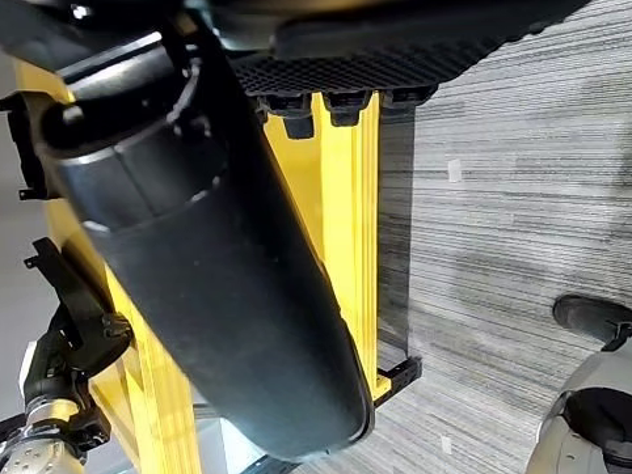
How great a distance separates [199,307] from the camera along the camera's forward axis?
7.1 centimetres

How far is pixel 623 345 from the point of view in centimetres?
57.2

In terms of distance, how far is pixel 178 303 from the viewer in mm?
70

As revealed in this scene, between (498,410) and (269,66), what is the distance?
2.993 feet

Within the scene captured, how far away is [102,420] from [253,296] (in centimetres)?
46.6

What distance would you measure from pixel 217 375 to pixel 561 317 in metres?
0.741

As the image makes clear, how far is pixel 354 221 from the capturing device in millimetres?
706

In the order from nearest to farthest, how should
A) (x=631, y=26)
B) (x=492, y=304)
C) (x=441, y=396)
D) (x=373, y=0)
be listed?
1. (x=373, y=0)
2. (x=631, y=26)
3. (x=492, y=304)
4. (x=441, y=396)

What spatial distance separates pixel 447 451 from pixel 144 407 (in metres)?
0.728

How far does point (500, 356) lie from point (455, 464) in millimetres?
322

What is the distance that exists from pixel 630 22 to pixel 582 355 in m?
0.510

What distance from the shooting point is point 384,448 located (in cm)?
108.7

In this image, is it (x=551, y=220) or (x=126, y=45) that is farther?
(x=551, y=220)

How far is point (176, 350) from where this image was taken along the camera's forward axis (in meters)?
0.078

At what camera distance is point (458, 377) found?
86.2cm

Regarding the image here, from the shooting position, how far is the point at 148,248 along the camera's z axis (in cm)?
6.4

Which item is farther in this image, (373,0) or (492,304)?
(492,304)

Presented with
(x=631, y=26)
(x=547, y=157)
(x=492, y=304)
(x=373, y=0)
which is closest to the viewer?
(x=373, y=0)

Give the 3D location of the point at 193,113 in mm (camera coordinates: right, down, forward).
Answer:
(-18, -18, 56)

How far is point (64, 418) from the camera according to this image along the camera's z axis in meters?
0.401

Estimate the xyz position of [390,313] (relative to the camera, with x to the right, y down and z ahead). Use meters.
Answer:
(0.176, 0.183, 0.956)

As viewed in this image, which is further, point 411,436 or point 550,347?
point 411,436

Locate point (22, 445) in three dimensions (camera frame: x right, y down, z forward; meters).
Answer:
(-0.279, 0.199, 0.369)
